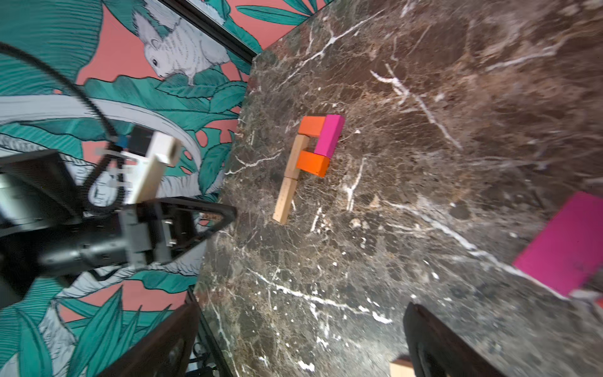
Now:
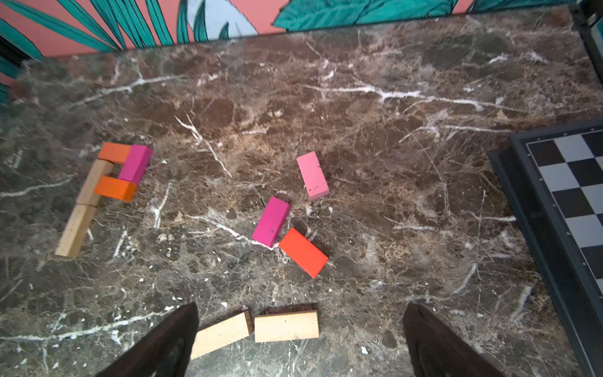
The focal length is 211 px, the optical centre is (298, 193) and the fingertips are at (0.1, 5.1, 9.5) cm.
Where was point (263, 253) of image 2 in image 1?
[535, 296]
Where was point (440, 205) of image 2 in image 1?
out of view
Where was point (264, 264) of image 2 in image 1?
[539, 321]
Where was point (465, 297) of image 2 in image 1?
out of view
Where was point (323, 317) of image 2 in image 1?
out of view
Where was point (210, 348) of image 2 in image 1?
out of view
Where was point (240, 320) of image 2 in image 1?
out of view
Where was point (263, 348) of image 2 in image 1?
out of view
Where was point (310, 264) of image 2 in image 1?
out of view
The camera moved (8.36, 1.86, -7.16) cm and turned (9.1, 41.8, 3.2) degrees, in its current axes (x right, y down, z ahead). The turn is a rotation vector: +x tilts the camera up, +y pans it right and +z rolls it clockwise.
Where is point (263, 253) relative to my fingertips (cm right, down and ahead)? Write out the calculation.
Same point in image 1: (535, 296)
Lens distortion: small
Corrected for the turn = (535, 296) rotated by (-9.1, -41.8, -3.2) degrees = (332, 289)
Parallax in x = 332 - 263 = 69 px
Pixels from centre = 332 - 298 = 34 px
Depth = (focal length · move right - pixels from centre · move ahead) / parallax = (211 · 8.36 - 34 · (-7.16)) / 69 = (1763.96 - (-243.44)) / 69 = 2007.4 / 69 = 29.1 cm
Right of the camera ≈ -4.9 cm
Down from the camera ≈ 7.6 cm
Offset = (right, down, depth) - fingertips = (-4.9, 7.6, 29.1) - (0.1, 5.1, 9.5) = (-5.0, 2.5, 19.6) cm
Is that point where the fingertips would close? no
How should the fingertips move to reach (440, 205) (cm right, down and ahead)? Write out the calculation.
Same point in image 1: out of view, so can't triangulate
Depth ≈ 27.4 cm
Right of the camera ≈ 18.4 cm
Down from the camera ≈ 1.4 cm
Offset = (right, down, depth) - fingertips = (18.4, 1.4, 27.4) - (0.1, 5.1, 9.5) = (18.3, -3.7, 17.9) cm
Is that point where the fingertips would close? no
